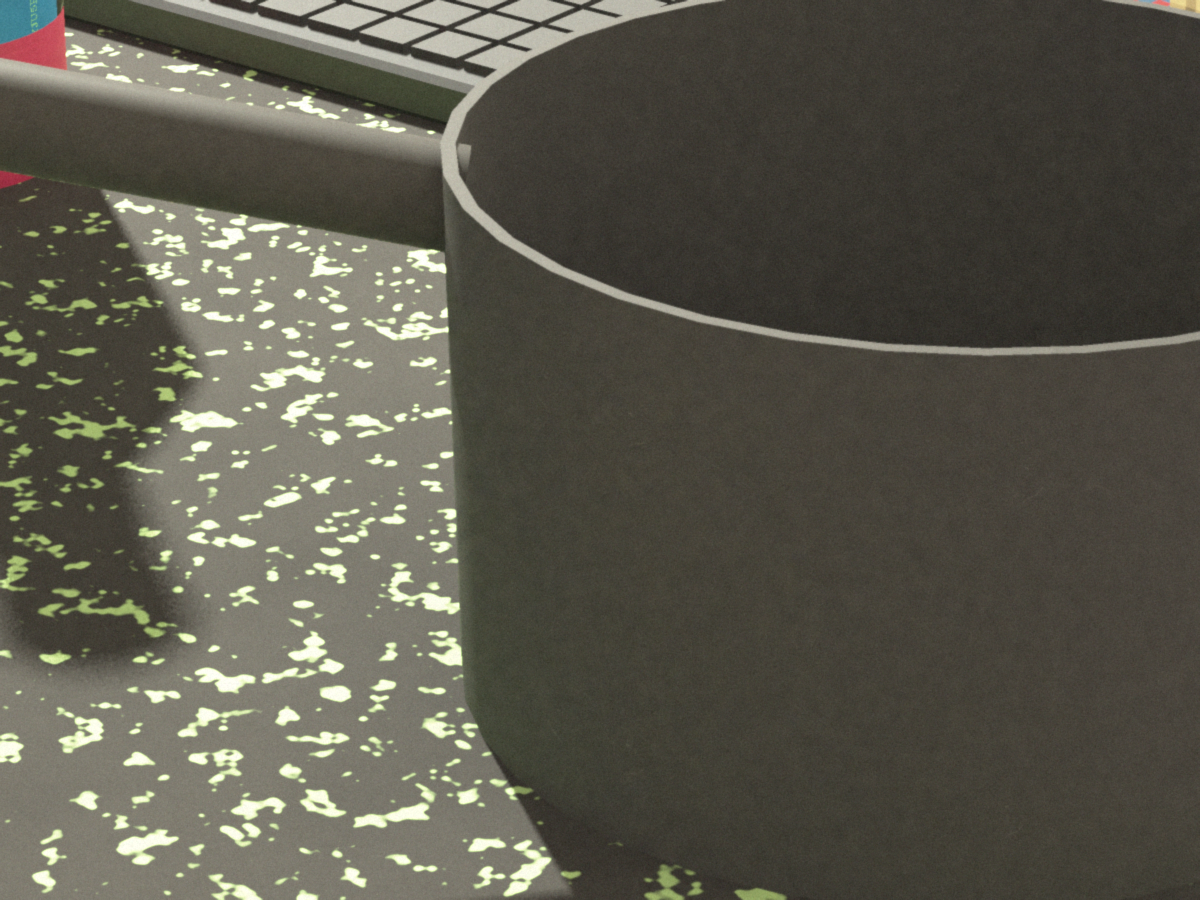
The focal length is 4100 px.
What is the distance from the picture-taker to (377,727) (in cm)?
82.8

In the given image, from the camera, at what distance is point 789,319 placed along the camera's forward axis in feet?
3.015

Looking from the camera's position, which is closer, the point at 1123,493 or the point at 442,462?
the point at 1123,493

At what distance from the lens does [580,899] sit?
76.9 centimetres

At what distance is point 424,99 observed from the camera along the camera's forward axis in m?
1.135

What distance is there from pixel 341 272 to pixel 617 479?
0.302 metres

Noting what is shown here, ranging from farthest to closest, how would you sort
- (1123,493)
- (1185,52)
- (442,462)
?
1. (442,462)
2. (1185,52)
3. (1123,493)

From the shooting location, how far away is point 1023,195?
907 millimetres

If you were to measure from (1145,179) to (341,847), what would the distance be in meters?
0.242

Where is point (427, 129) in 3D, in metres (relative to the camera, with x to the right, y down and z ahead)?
(-0.048, -0.089, 1.133)

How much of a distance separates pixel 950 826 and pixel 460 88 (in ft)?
1.374

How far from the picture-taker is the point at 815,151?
2.966ft

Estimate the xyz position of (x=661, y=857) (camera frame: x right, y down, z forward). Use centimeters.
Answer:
(1.2, 7.8, 78.2)

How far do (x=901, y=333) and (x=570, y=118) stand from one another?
10.4 centimetres

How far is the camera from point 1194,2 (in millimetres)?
3652

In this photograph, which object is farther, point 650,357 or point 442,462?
point 442,462

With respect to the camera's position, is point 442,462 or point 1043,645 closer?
point 1043,645

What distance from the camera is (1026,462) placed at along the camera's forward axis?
0.724m

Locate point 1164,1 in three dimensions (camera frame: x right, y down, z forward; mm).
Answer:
(539, -428, 3918)

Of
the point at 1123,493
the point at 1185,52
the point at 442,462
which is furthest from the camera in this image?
the point at 442,462

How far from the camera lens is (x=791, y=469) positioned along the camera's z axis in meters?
0.731

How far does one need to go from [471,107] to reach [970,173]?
0.137 meters

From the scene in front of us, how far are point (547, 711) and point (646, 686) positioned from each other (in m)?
0.032
